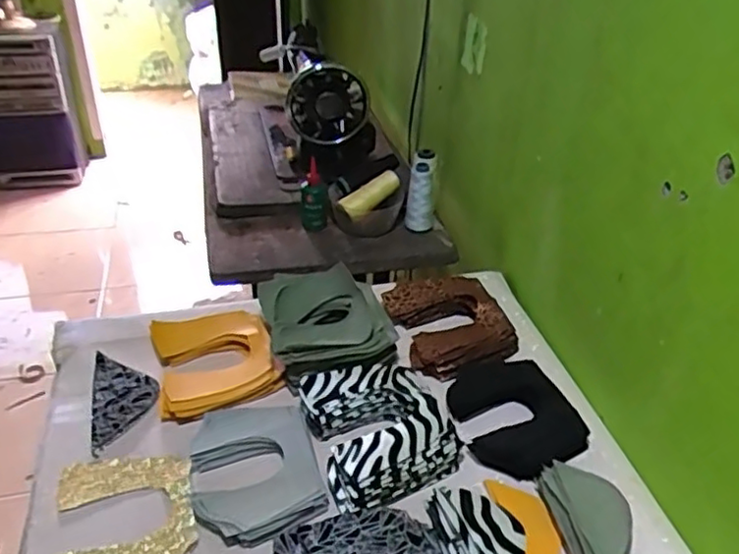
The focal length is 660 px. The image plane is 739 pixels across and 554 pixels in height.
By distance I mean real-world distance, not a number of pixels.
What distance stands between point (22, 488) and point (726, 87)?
1.553 meters

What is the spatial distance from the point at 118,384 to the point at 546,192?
569 mm

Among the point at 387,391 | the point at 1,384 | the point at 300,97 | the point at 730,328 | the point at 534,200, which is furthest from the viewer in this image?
the point at 1,384

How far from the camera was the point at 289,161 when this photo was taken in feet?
4.051

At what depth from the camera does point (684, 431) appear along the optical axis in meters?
0.619

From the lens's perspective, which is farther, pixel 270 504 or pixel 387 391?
pixel 387 391

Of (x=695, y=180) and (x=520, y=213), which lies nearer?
(x=695, y=180)

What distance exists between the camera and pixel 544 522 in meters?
0.634

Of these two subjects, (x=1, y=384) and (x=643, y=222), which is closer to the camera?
(x=643, y=222)

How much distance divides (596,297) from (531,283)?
0.653 feet

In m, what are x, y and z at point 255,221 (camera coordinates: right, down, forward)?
(-0.187, -0.092, 1.110)

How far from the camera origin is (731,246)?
53.2 centimetres

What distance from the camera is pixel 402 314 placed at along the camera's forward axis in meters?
0.883

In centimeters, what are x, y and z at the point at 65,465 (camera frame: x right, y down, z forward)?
(-30.8, 19.1, 69.0)

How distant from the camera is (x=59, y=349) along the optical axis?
33.17 inches

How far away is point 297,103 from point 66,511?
0.694 m

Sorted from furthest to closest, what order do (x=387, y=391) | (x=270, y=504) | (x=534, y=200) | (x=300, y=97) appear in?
(x=300, y=97), (x=534, y=200), (x=387, y=391), (x=270, y=504)

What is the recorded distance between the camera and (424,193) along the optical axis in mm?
1064

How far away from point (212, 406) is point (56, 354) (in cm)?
23.4

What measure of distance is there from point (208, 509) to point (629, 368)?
1.460ft

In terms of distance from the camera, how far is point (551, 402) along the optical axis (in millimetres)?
722

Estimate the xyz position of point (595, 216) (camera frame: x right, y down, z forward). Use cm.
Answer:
(25.2, -6.7, 72.8)

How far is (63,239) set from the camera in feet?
7.715
